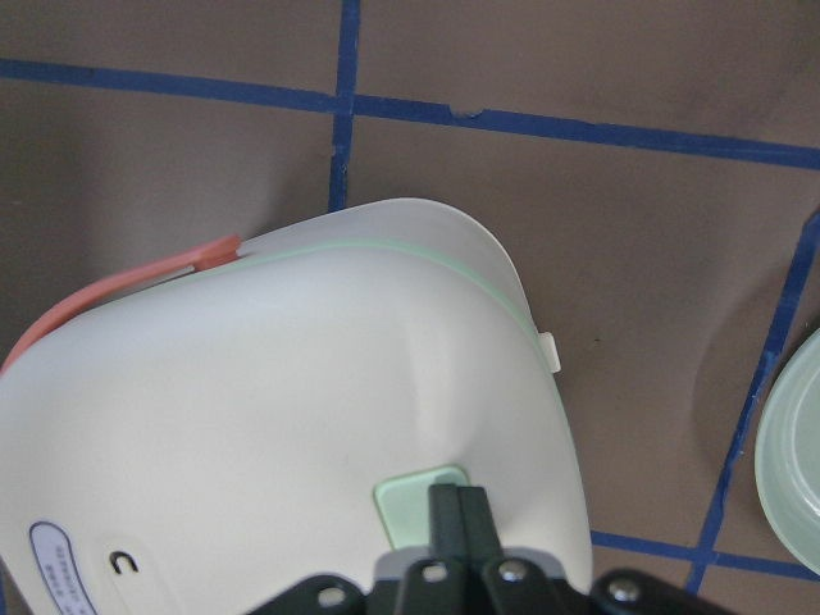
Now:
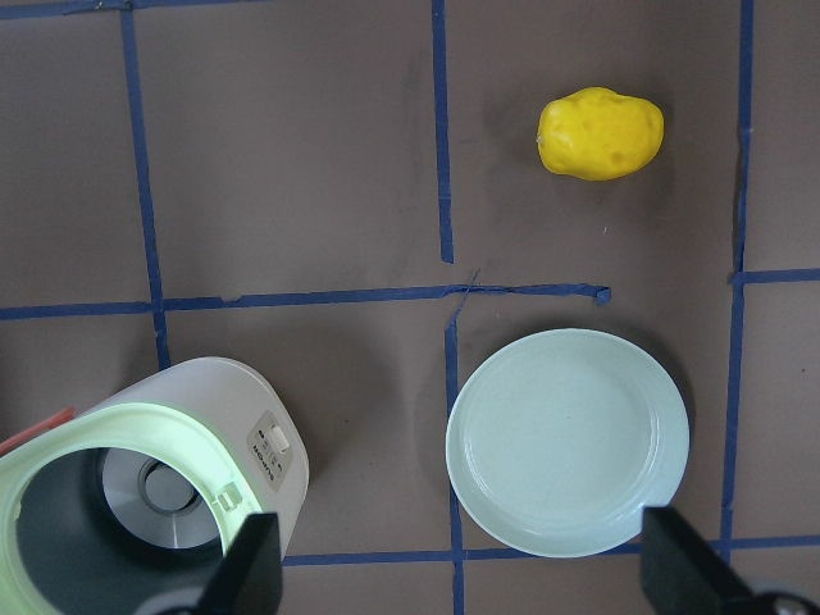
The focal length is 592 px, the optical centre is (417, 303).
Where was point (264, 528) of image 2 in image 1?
on the gripper
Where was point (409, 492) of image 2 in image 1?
[661, 459]
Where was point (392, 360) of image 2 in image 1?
[701, 259]
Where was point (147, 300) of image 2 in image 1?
[330, 91]
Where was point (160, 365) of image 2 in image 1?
[331, 204]
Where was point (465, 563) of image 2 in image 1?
[710, 568]
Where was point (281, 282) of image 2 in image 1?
[555, 97]
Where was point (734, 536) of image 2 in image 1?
out of view
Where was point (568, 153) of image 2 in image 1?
out of view
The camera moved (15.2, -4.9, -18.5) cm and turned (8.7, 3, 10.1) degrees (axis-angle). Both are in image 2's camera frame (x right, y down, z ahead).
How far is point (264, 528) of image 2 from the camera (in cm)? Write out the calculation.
Same point in image 1: it moves with the camera, so can't triangulate
Estimated depth ≈ 13.5 cm
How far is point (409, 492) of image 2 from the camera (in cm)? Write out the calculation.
Same point in image 1: (661, 459)
Lens distortion: small
Without the rotation = (661, 459) rotated by (-8.7, -3, -10.1) degrees = (668, 510)
Disparity in x = 668 − 409 = 259 px
Pixels from centre = 668 − 417 = 251 px
Depth = (focal length × move right − pixels from centre × move ahead) / disparity = (592 × 15.2 − 251 × (-18.5)) / 259 = (8998.4 − (-4643.5)) / 259 = 13641.9 / 259 = 52.7 cm
